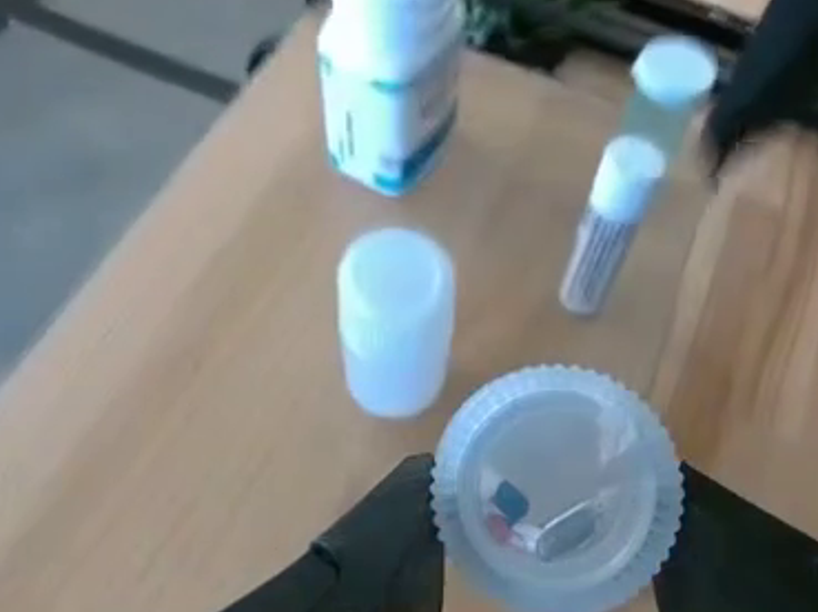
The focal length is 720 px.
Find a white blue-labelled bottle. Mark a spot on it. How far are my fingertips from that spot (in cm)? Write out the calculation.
Where the fingertips would meet: pixel (559, 496), depth: about 11.0 cm
White blue-labelled bottle: pixel (391, 32), depth: about 22.6 cm
Ahead = object depth - fingertip depth = 22.6 - 11.0 = 11.6 cm
Right of the fingertips: about -4.2 cm
Down from the fingertips: about -12.6 cm
Total distance = sqrt(ahead^2 + right^2 + down^2) = sqrt(11.6^2 + (-4.2)^2 + (-12.6)^2) = 17.6 cm
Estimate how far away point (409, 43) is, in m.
0.23
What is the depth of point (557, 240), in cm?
28.1
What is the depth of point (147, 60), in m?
1.60
